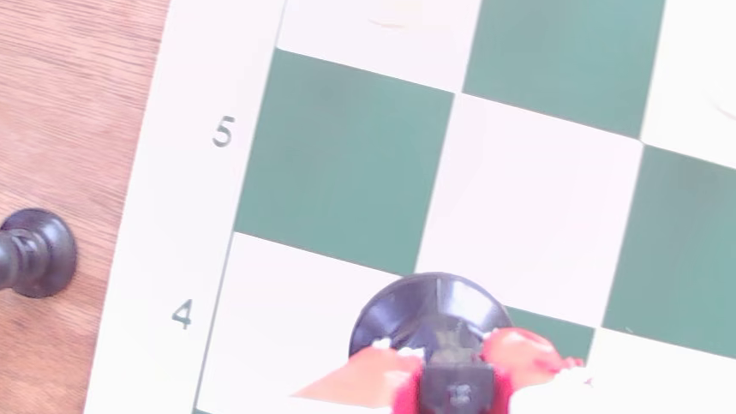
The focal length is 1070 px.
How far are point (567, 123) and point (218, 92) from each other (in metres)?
0.069

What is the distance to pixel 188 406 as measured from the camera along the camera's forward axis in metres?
0.211

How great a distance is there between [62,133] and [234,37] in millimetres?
41

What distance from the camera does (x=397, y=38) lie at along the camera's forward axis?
205 millimetres

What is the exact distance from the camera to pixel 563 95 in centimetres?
20.3

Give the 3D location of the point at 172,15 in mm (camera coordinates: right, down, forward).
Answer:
(-39, -38, 208)

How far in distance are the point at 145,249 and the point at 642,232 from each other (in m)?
0.099

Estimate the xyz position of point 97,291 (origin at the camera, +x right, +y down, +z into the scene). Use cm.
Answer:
(-5.6, 1.8, 21.3)

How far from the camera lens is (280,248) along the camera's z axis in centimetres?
20.8

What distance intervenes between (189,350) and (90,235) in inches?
1.23

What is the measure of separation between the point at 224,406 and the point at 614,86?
0.101 metres

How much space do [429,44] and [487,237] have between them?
0.039 metres

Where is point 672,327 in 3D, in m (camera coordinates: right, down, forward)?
(0.060, 0.024, 0.203)

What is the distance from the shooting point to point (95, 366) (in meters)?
0.211

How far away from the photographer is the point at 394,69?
0.674ft

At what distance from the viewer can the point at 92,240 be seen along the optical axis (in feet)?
0.696

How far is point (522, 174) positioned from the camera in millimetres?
204

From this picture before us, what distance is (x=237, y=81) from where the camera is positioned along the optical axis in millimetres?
208
